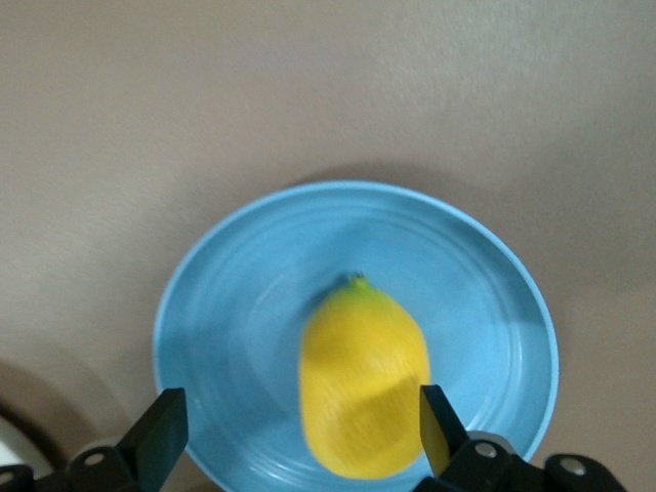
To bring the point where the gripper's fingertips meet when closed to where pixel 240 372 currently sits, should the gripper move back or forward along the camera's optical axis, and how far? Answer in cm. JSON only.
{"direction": "forward", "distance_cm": 6.3}

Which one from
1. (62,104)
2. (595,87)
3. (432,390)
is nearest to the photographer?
(432,390)

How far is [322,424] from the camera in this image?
6.72 inches

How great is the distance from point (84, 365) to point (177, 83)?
18.6 cm

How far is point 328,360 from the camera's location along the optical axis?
0.574 ft

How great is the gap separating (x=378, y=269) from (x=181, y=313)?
4.15 inches

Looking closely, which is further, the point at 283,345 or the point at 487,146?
the point at 283,345

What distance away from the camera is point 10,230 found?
230 millimetres

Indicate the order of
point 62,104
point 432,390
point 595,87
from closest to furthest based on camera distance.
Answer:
point 432,390 → point 595,87 → point 62,104

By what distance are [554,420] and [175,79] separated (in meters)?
0.277

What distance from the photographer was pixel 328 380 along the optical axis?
6.74 inches

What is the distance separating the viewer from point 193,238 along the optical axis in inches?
8.62

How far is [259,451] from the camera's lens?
235mm

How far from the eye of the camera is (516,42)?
175mm

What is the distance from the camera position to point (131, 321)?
239 mm

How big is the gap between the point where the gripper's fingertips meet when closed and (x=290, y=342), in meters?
0.059

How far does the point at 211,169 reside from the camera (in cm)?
20.7

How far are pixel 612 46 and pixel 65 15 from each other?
25.5cm

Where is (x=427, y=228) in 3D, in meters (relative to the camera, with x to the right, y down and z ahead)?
(0.046, -0.009, 0.188)

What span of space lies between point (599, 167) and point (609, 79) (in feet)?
0.127

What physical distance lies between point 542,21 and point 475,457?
177mm

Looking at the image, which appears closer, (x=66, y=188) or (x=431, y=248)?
(x=431, y=248)

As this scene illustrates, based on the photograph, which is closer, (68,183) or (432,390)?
(432,390)

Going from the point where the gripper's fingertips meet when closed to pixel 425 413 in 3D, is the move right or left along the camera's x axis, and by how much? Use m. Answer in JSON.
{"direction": "right", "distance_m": 0.044}

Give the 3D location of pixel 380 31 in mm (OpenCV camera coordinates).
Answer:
(23, -98, 179)

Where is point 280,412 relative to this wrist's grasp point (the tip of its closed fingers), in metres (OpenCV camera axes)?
(-0.019, 0.038, 0.071)

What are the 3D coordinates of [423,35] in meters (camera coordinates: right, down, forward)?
(0.042, -0.096, 0.178)
